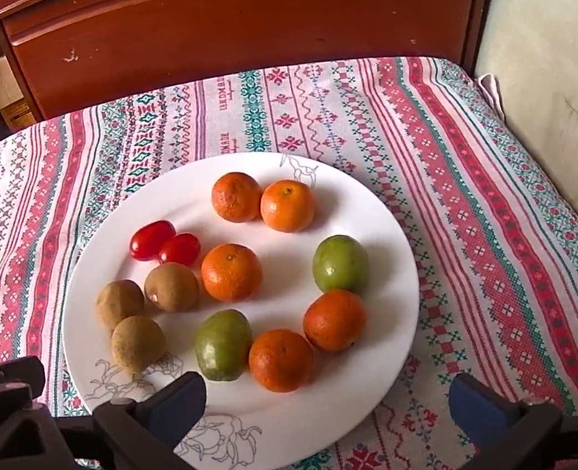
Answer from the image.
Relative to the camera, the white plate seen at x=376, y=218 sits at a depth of 23.9 centimeters.
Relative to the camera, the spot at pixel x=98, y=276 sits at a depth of 23.6 centimeters.
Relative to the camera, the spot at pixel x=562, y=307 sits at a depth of 19.7 centimeters.
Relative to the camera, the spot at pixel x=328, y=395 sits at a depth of 18.0 centimeters.
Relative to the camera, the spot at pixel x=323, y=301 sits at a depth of 18.9 centimeters.
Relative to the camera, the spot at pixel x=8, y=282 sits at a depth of 24.9 centimeters.
